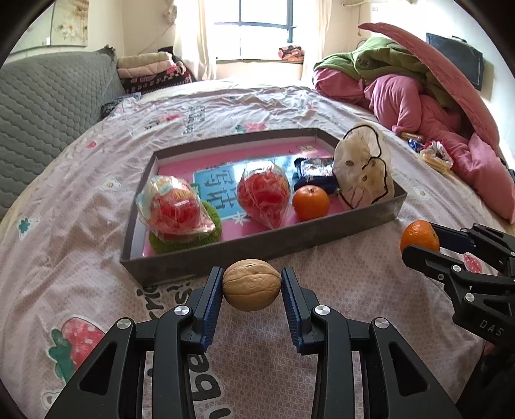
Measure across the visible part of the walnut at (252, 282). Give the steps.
Actual size: about 3.0 cm
Endpoints: (252, 258), (252, 311)
Apparent size = 311 - 258 = 53 px
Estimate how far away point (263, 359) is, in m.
0.11
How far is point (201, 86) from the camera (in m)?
1.07
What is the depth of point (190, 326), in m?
0.07
